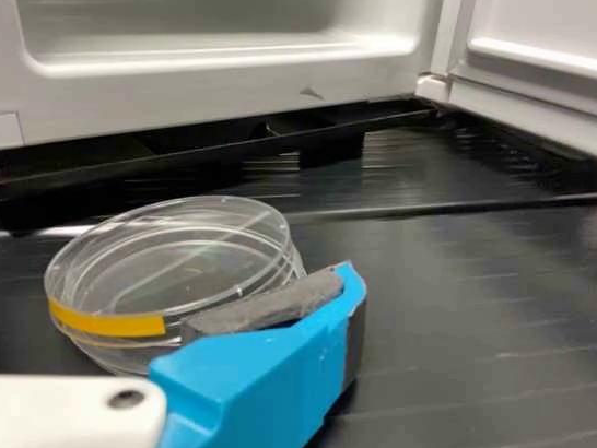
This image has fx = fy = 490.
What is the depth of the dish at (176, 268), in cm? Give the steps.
Actual size ~ 10.2 cm
Opposite edges: (65, 334), (270, 206)
Size in the image = sqrt((270 - 65)**2 + (334 - 206)**2) = 242 px
Distance = focal length * actual size / size in the image = 490 * 10.2 / 242 = 20.7 cm
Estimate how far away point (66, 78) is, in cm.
23.5
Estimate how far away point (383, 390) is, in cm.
16.6
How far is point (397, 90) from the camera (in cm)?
39.3
